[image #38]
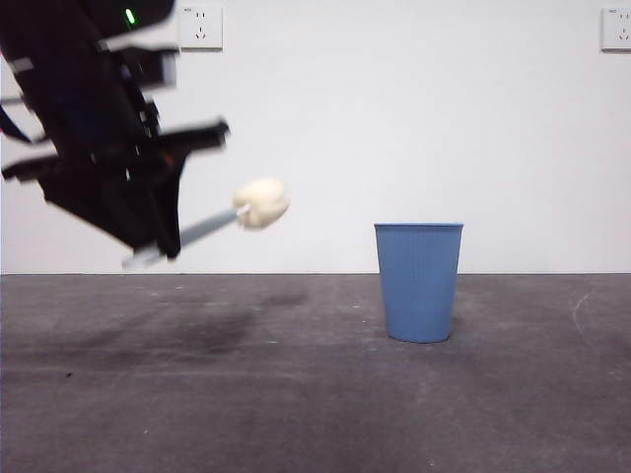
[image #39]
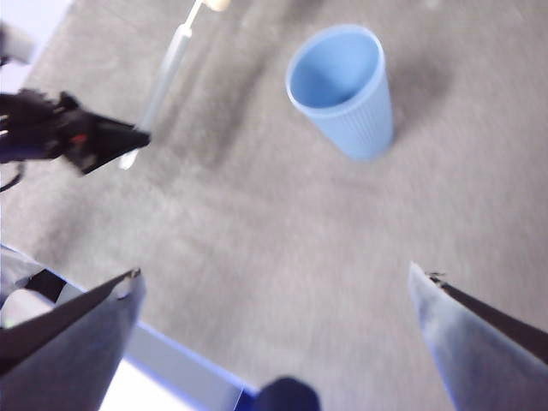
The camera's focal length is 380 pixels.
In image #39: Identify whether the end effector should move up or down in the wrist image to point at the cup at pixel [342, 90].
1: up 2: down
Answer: 1
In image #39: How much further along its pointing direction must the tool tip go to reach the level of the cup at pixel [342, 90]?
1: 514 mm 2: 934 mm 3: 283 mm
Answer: 3
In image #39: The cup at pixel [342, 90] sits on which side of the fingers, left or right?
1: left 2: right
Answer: 2
